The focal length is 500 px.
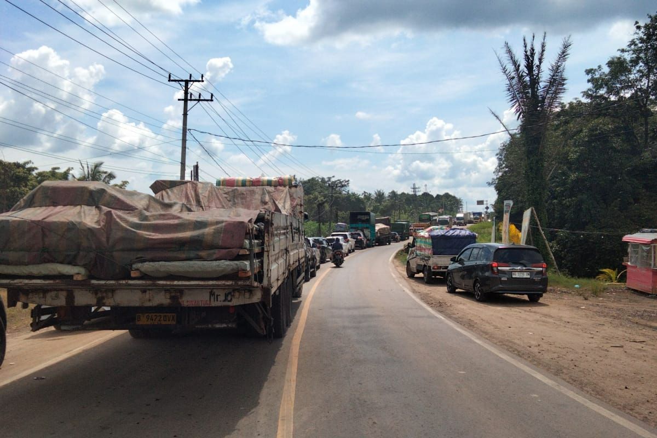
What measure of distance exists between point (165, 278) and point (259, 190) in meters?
4.27

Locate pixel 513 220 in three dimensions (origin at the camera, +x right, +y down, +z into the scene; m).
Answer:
(18.78, 0.19, 50.81)

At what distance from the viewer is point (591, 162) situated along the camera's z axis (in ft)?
100

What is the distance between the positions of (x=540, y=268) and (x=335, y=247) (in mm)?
17135

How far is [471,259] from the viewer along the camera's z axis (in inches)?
603

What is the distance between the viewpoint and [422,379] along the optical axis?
629cm

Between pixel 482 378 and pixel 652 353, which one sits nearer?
pixel 482 378

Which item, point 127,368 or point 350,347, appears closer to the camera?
point 127,368

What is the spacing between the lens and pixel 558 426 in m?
4.72

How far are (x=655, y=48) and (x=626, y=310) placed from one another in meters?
26.5

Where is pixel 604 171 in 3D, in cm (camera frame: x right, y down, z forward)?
(1674, -288, 3045)

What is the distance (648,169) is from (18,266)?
112 feet

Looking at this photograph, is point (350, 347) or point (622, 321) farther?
point (622, 321)

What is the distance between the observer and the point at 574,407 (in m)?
5.29

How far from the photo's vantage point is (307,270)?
1753cm

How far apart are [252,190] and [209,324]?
3.62m

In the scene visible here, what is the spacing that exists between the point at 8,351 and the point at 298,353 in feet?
14.9

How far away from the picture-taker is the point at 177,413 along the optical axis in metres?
4.99

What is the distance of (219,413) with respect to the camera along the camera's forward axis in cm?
500

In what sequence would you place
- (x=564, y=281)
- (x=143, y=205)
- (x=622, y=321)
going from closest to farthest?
1. (x=143, y=205)
2. (x=622, y=321)
3. (x=564, y=281)

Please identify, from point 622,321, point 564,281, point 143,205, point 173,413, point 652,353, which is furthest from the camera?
point 564,281

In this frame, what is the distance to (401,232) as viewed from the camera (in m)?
72.6

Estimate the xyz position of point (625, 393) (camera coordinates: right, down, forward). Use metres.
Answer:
(3.46, 2.03, 5.85)
